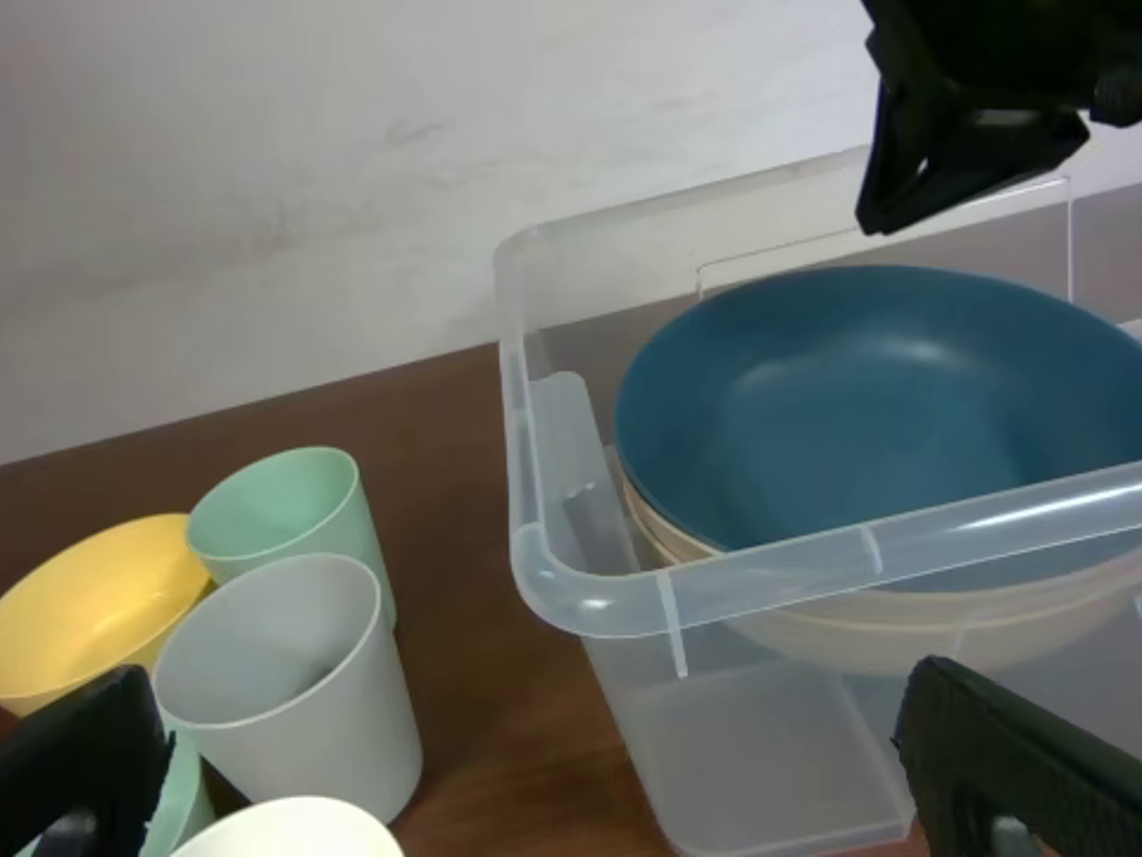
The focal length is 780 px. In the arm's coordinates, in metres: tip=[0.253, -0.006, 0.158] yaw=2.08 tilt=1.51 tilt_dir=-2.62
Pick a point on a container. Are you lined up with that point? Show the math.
Container: pixel (757, 724)
Spot straight below the gripper: below the picture
Offset right in the picture ~ 0.036 m
Offset up in the picture ~ 0.071 m
Picture right, in the arm's axes = (cos(yaw), sin(yaw)) = (cos(2.08), sin(2.08)) = (-0.487, 0.873)
Picture up, in the arm's axes = (-sin(yaw), cos(yaw)) = (-0.873, -0.487)
Move = offset right * picture right + offset up * picture up = 0.036 * (-0.487, 0.873) + 0.071 * (-0.873, -0.487) = (-0.080, -0.003) m
New position = tip + move = (0.253, -0.006) + (-0.080, -0.003) = (0.173, -0.009) m
Distance to move = sqrt((-0.080)**2 + (-0.003)**2) = 0.080 m
Lined up (within 0.02 m)? 0.080 >= 0.02, so no
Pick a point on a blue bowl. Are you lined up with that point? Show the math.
Blue bowl: pixel (848, 396)
Spot straight below the gripper: below the picture
Offset right in the picture ~ 0.124 m
Offset up in the picture ~ 0.264 m
Picture right, in the arm's axes = (cos(yaw), sin(yaw)) = (cos(2.08), sin(2.08)) = (-0.487, 0.873)
Picture up, in the arm's axes = (-sin(yaw), cos(yaw)) = (-0.873, -0.487)
Move = offset right * picture right + offset up * picture up = 0.124 * (-0.487, 0.873) + 0.264 * (-0.873, -0.487) = (-0.291, -0.020) m
New position = tip + move = (0.253, -0.006) + (-0.291, -0.020) = (-0.038, -0.026) m
Distance to move = sqrt((-0.291)**2 + (-0.020)**2) = 0.292 m
Lined up (within 0.02 m)? 0.292 >= 0.02, so no
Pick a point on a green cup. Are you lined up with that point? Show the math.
Green cup: pixel (286, 510)
Spot straight below the gripper: below the picture
Offset right in the picture ~ -0.146 m
Offset up in the picture ~ 0.229 m
Picture right, in the arm's axes = (cos(yaw), sin(yaw)) = (cos(2.08), sin(2.08)) = (-0.487, 0.873)
Picture up, in the arm's axes = (-sin(yaw), cos(yaw)) = (-0.873, -0.487)
Move = offset right * picture right + offset up * picture up = -0.146 * (-0.487, 0.873) + 0.229 * (-0.873, -0.487) = (-0.129, -0.239) m
New position = tip + move = (0.253, -0.006) + (-0.129, -0.239) = (0.124, -0.245) m
Distance to move = sqrt((-0.129)**2 + (-0.239)**2) = 0.272 m
Lined up (within 0.02 m)? 0.272 >= 0.02, so no
